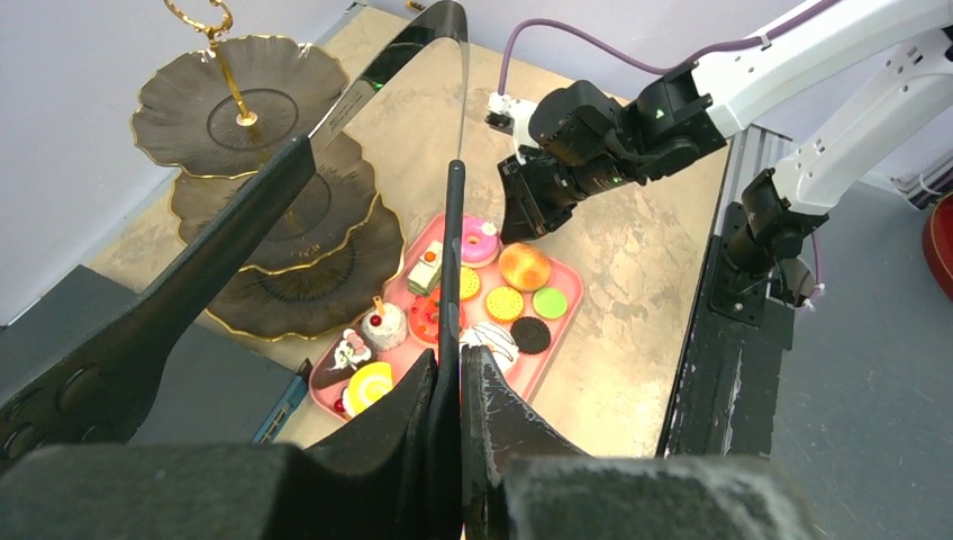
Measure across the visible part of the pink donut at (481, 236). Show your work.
True size ≈ 6.8 cm
Opposite edges: (479, 218), (479, 267)
Size in the image = 267 - 218 = 49 px
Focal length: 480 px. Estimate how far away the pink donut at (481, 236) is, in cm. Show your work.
Distance from the camera = focal length · true size / size in the image = 480 · 6.8 / 49 = 66.6 cm
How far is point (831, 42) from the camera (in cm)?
35.3
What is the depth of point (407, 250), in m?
0.622
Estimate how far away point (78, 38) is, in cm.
50.6
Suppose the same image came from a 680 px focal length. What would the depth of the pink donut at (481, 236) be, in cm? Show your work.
Distance from the camera = focal length · true size / size in the image = 680 · 6.8 / 49 = 94.4 cm
